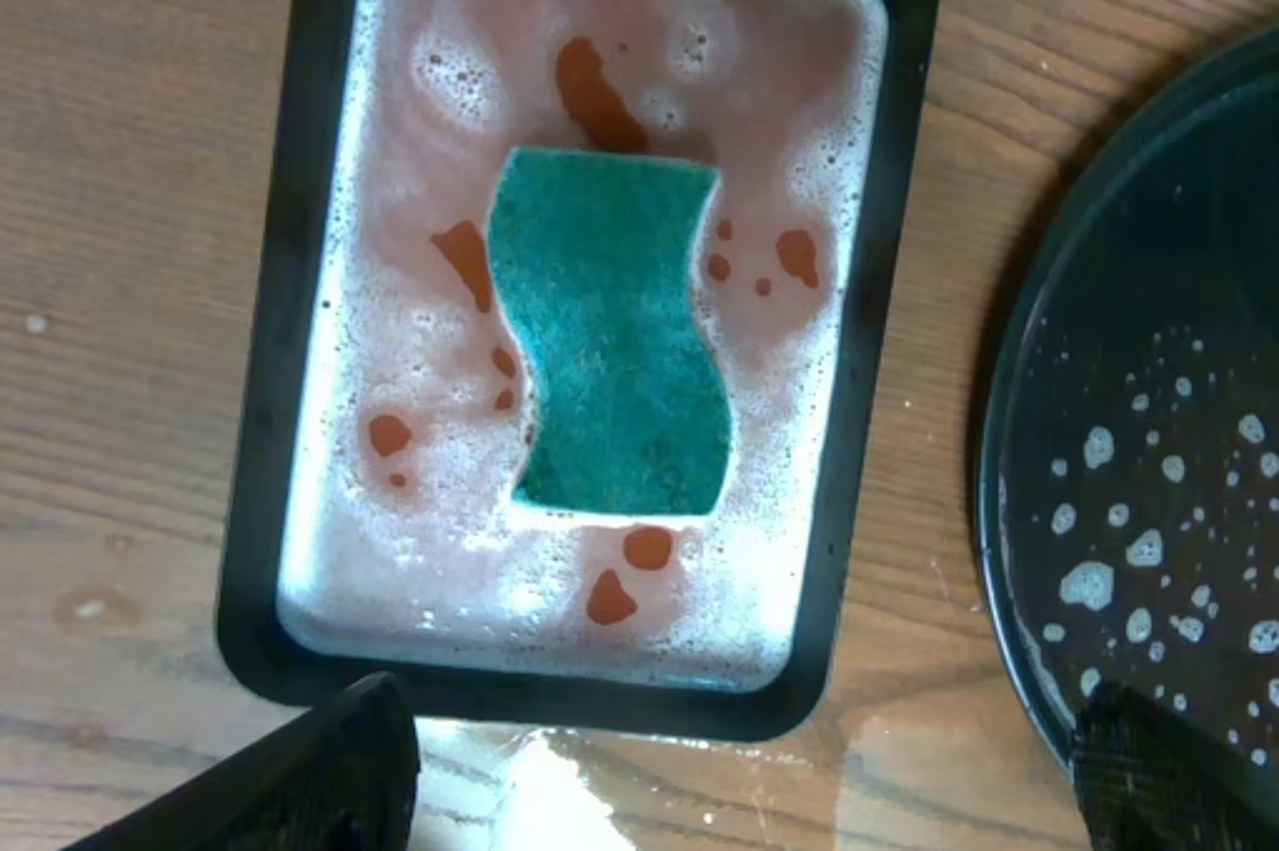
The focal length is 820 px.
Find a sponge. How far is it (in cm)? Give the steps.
Position in the image: (594, 211)
Edges: (600, 157), (619, 514)
Size in pixels = sqrt((619 - 600)^2 + (514 - 157)^2) = 358 px
Actual size: about 11.8 cm
Depth = focal length * actual size / size in pixels = 820 * 11.8 / 358 = 27.0 cm
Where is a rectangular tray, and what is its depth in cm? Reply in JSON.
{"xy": [294, 674], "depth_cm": 25.1}
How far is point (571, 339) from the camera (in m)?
0.263
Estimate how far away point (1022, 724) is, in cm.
32.4
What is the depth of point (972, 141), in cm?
30.0
